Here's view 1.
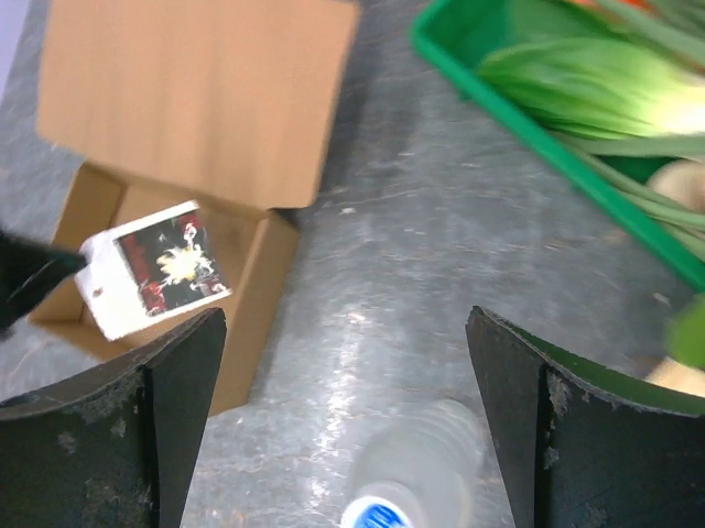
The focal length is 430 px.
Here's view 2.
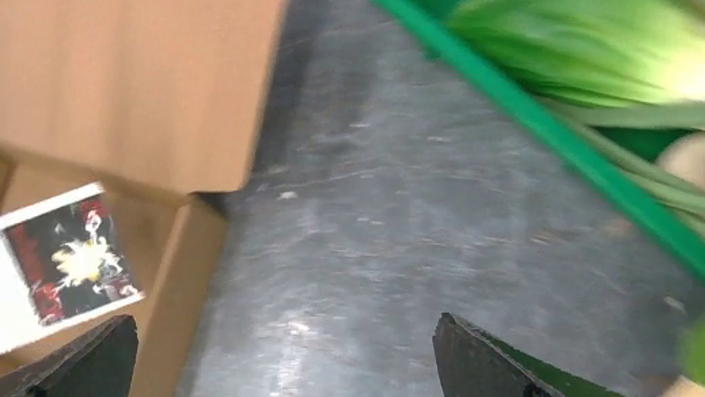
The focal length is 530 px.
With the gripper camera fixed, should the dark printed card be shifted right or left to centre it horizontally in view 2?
Right.
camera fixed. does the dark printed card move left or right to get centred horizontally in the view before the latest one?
Right.
